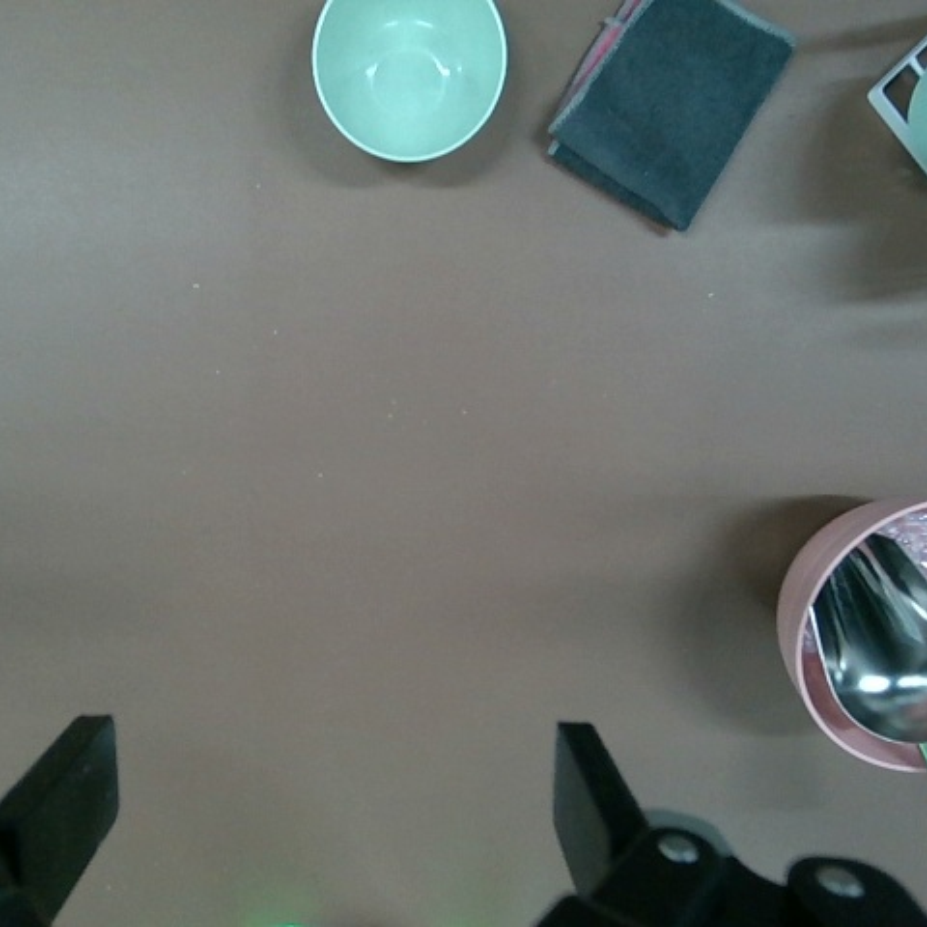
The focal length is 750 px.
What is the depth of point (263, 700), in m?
0.608
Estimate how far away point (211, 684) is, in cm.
60.6
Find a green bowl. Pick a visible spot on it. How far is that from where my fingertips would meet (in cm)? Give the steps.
Where the fingertips would meet: pixel (341, 738), depth ≈ 16.4 cm
Green bowl: pixel (410, 72), depth ≈ 50.2 cm
Forward = object depth − fingertip depth = 50.2 − 16.4 = 33.8 cm
Right of the fingertips ≈ 2.4 cm
Down from the fingertips ≈ -32.6 cm
Total distance = √(forward² + right² + down²) = √(33.8² + 2.4² + (-32.6)²) = 47.0 cm
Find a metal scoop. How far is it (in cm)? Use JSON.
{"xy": [908, 671], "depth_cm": 51.6}
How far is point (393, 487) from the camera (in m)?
0.571
